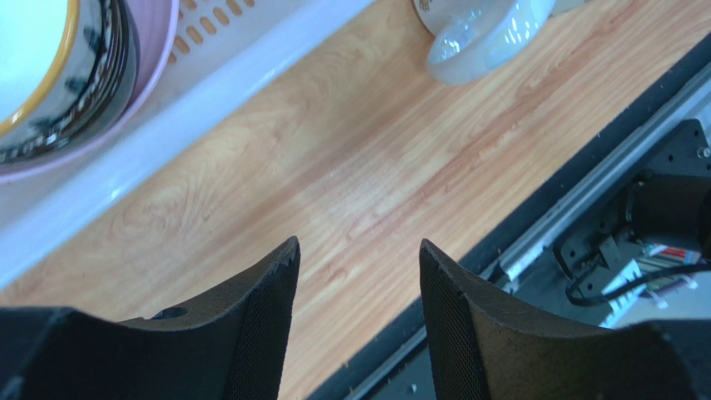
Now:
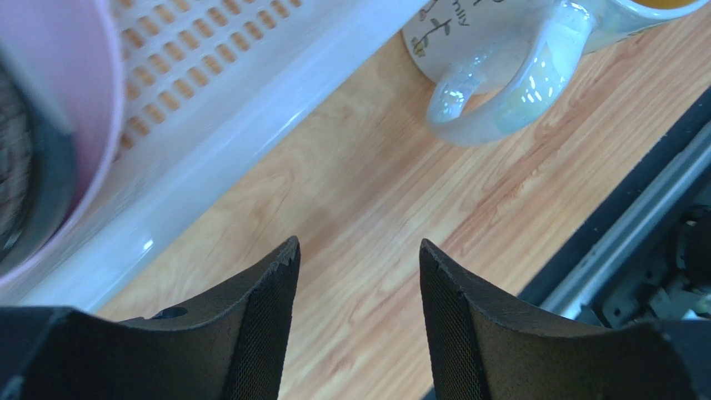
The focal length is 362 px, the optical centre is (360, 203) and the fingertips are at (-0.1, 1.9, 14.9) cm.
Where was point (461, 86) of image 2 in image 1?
[458, 37]
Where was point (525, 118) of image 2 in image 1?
[506, 57]
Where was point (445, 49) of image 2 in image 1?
[447, 4]
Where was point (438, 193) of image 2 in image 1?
[430, 135]
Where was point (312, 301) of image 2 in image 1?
[316, 216]
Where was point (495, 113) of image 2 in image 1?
[483, 51]
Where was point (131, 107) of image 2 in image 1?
[176, 27]
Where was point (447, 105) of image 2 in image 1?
[446, 53]
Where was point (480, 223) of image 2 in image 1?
[464, 164]
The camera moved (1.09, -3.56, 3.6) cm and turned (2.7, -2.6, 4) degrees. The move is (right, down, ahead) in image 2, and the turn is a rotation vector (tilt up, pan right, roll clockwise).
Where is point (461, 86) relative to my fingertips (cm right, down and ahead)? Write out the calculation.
In image 1: (458, 37)
Lens distortion: small
Corrected for the turn = (458, 37) rotated by (-2.7, 2.6, -4) degrees = (462, 48)
Shift in y = 48 - 86 = -38 px
Pixels from centre = 48 - 203 = -155 px
Depth = (focal length * move down - pixels from centre * move ahead) / shift = (362 * (-3.56) - (-155) * 3.6) / (-38) = (-1288.72 - (-558)) / (-38) = -730.72 / (-38) = 19.2 cm
Right of the camera = (x - centre x) * depth / focal length = (461 - 360) * 19.2 / 362 = 5.4 cm
Down from the camera = (y - centre y) * depth / focal length = (86 - 203) * 19.2 / 362 = -6.2 cm
From the fingertips = (right, down, depth) - fingertips = (5.4, -6.2, 19.2) - (-0.1, 1.9, 14.9) = (5.5, -8.1, 4.3) cm
Between the fingers? no
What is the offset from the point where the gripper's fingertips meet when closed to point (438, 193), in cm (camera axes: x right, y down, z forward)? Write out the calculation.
In image 1: (430, 135)
Lens distortion: small
Corrected for the turn = (430, 135) rotated by (-2.7, 2.6, -4) degrees = (442, 147)
Shift in y = 147 - 193 = -46 px
Pixels from centre = 147 - 203 = -56 px
Depth = (focal length * move down - pixels from centre * move ahead) / shift = (362 * (-3.56) - (-56) * 3.6) / (-46) = (-1288.72 - (-201.6)) / (-46) = -1087.12 / (-46) = 23.6 cm
Right of the camera = (x - centre x) * depth / focal length = (438 - 360) * 23.6 / 362 = 5.1 cm
Down from the camera = (y - centre y) * depth / focal length = (193 - 203) * 23.6 / 362 = -0.7 cm
From the fingertips = (right, down, depth) - fingertips = (5.1, -0.7, 23.6) - (-0.1, 1.9, 14.9) = (5.2, -2.6, 8.7) cm
Between the fingers? no
